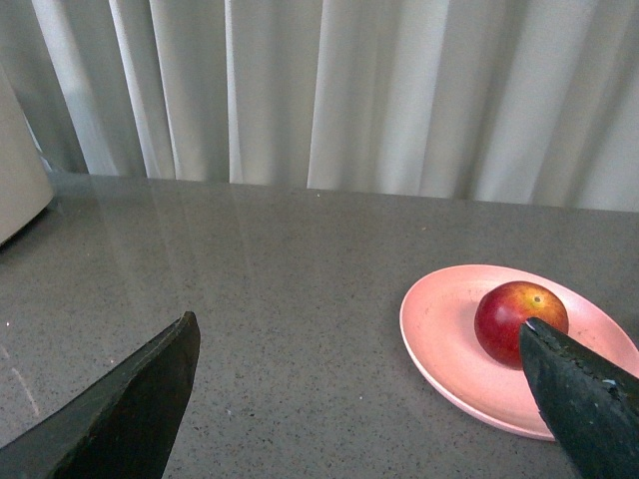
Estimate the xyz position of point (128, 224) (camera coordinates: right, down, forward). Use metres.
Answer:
(-0.309, -0.035, 0.643)

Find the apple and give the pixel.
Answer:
(518, 317)

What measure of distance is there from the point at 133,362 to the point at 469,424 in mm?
329

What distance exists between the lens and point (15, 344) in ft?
1.363

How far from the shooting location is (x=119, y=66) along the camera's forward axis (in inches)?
27.20

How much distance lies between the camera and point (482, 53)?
1.942 ft

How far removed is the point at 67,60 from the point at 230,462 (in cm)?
69.6

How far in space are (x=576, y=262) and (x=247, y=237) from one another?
0.467m

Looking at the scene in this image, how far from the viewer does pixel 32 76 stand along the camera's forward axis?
720mm

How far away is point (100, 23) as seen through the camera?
2.134 feet

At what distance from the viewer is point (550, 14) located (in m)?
0.545

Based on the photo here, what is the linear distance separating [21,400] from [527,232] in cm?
66.4

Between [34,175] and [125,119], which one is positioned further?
[125,119]

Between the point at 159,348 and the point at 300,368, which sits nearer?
the point at 159,348

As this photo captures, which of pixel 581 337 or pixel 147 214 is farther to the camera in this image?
pixel 147 214

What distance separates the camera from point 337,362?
0.392 meters

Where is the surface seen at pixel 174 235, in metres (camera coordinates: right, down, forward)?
(-0.223, -0.016, 0.614)

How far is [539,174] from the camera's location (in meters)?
0.680
